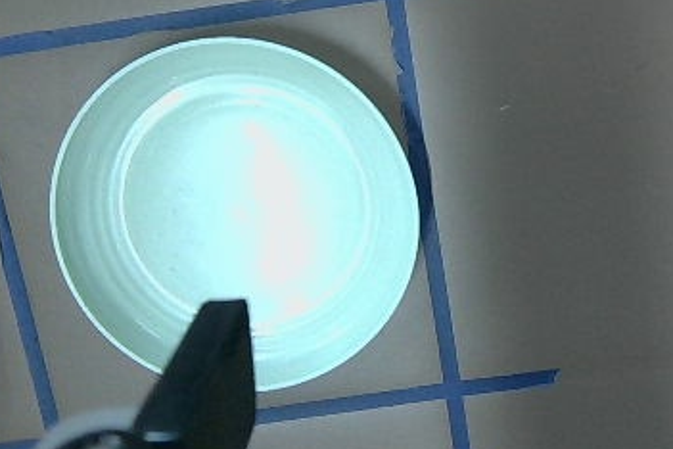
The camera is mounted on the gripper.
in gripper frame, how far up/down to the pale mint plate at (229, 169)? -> Down 66 mm.
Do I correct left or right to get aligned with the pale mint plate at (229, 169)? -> Left.
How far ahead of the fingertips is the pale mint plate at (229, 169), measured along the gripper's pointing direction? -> 325 mm.
